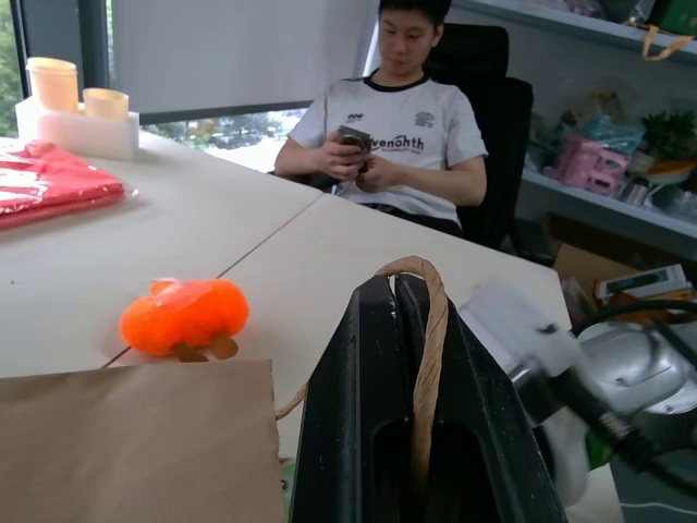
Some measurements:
If you measured the orange plush toy at [192, 315] with a tape, what would you get along its longest side? Answer: About 9.0 centimeters.
How far does the orange plush toy at [192, 315] lie from the point of view of this shot? Answer: About 31.7 centimeters.
